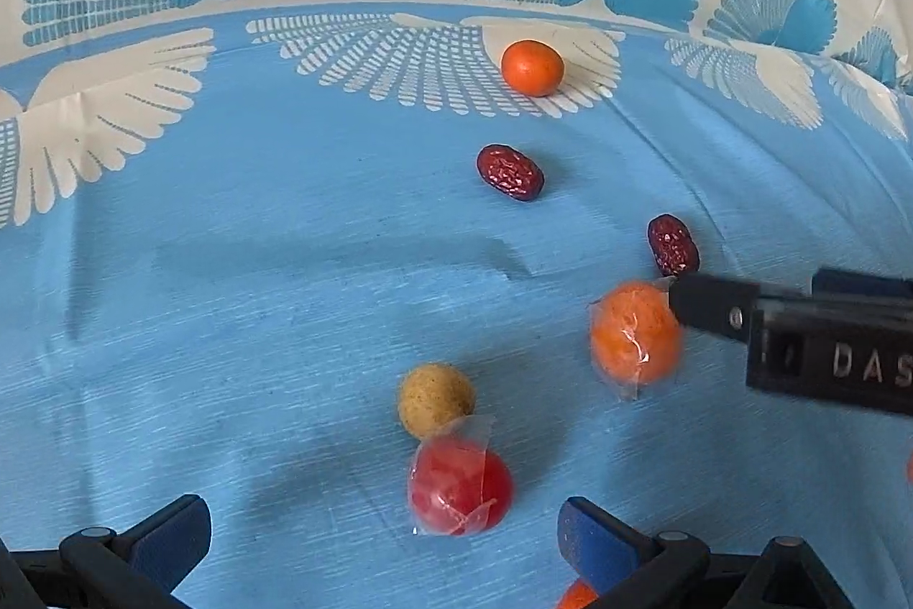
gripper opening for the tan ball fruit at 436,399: 0.026 m
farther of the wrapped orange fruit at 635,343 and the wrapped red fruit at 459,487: the wrapped orange fruit
